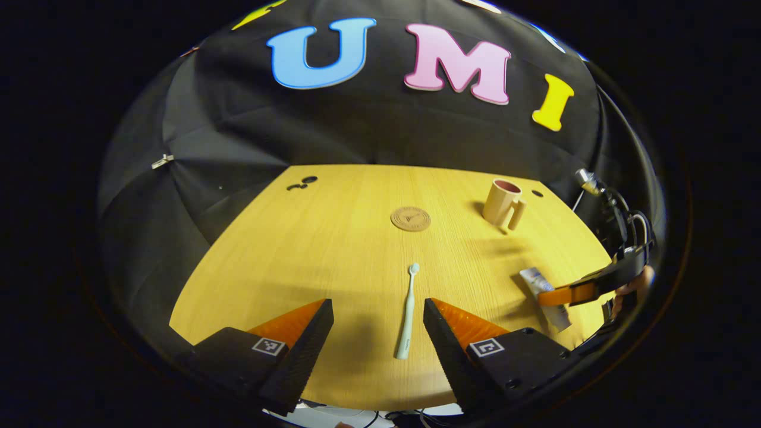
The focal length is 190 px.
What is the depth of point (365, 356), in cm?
17.6
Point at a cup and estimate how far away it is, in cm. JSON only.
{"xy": [506, 205], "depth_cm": 36.1}
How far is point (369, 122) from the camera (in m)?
0.522
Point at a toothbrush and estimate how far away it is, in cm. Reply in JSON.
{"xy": [402, 352], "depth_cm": 17.7}
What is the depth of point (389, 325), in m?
0.217
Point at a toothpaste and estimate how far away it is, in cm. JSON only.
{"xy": [530, 275], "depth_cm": 24.7}
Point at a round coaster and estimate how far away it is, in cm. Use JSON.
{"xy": [411, 219], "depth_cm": 41.6}
